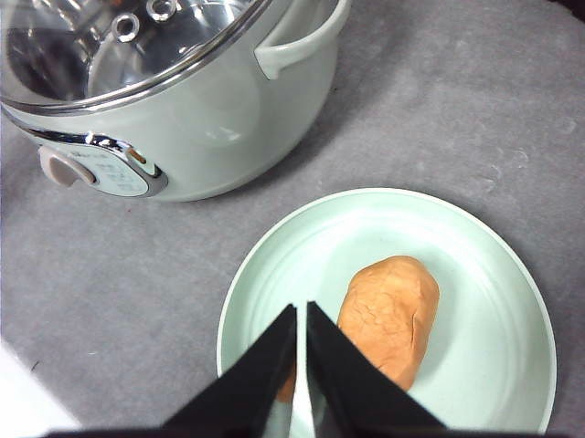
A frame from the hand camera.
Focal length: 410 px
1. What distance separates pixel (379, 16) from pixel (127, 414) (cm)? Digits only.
38.8
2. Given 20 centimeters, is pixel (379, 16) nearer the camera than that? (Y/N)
N.
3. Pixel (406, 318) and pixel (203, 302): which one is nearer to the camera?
pixel (406, 318)
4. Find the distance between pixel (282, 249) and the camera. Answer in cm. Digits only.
29.9
